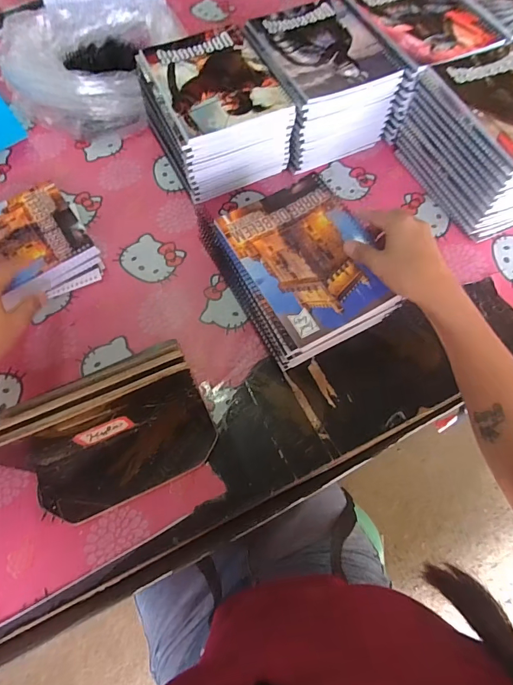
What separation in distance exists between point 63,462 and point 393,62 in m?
0.670

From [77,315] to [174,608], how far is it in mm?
413

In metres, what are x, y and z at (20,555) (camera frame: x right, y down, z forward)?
(-0.246, 0.221, 0.414)

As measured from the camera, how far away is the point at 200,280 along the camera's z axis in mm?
544

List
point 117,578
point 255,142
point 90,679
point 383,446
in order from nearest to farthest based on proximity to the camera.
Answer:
point 117,578 < point 383,446 < point 255,142 < point 90,679

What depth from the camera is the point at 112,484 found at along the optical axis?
433mm

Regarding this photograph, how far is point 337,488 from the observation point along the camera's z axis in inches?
25.09

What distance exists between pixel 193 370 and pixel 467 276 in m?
0.392

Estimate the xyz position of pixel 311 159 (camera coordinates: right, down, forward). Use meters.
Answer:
(0.084, -0.281, 0.611)

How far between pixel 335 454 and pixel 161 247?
14.45 inches

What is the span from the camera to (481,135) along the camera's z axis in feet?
1.624

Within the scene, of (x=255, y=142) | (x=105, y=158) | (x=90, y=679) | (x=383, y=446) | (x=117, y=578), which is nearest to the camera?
(x=117, y=578)

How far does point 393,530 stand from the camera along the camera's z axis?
1.274 m

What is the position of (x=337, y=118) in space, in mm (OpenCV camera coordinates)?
(115, -321, 569)

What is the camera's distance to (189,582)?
54.5 cm

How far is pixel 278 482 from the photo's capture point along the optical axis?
1.447 ft

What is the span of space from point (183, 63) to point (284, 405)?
0.489 m

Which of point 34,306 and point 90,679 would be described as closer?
point 34,306

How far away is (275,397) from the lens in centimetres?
47.9

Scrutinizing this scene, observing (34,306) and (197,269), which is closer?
(34,306)

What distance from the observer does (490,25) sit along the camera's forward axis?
0.582 m

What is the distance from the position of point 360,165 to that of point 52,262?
48.2 cm

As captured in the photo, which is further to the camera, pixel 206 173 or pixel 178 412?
pixel 206 173
